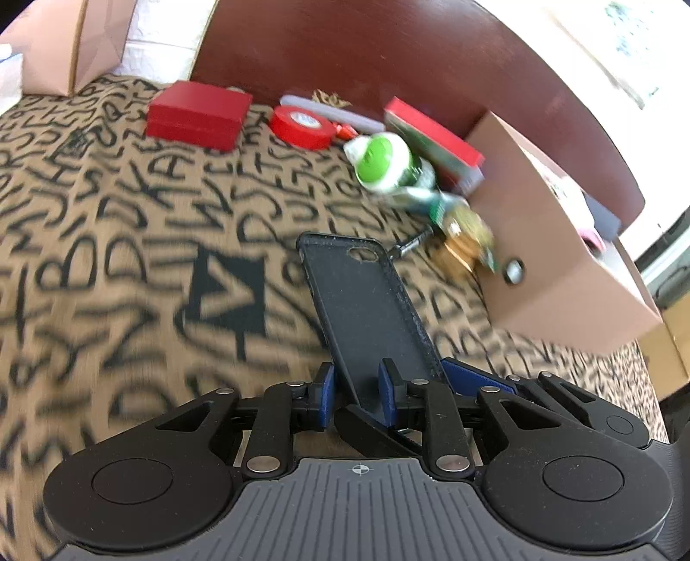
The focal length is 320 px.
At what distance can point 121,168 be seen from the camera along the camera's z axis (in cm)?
17.4

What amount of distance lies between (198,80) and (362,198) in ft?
0.869

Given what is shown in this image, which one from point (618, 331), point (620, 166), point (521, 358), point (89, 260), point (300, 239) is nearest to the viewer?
point (89, 260)

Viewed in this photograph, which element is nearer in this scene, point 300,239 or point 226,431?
point 226,431

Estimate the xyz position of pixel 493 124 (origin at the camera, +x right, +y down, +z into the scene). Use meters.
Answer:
(0.171, -0.213, 0.341)

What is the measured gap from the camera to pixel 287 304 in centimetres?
18.6

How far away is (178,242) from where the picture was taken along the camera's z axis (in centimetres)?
17.2

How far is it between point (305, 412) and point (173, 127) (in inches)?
9.55

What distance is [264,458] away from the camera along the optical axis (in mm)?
62

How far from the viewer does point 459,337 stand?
24.7cm

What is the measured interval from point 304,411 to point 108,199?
0.579 ft

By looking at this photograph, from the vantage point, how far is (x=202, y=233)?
7.22 inches

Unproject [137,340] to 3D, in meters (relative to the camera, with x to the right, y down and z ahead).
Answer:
(-0.107, 0.023, 0.128)

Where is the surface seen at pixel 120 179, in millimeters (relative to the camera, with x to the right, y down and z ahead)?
(-166, -80, 169)

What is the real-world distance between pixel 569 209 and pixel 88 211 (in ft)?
1.571

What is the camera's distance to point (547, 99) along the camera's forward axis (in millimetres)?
341

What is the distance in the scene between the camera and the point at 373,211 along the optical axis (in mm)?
291

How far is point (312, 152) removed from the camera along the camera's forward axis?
0.303m

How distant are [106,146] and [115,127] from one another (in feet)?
0.107

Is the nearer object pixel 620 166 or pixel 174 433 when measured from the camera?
pixel 174 433

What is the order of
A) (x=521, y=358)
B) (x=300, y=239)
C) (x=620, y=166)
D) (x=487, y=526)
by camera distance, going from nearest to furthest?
(x=487, y=526), (x=300, y=239), (x=521, y=358), (x=620, y=166)

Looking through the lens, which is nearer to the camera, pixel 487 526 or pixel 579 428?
pixel 487 526

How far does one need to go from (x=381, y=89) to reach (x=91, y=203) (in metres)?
0.339
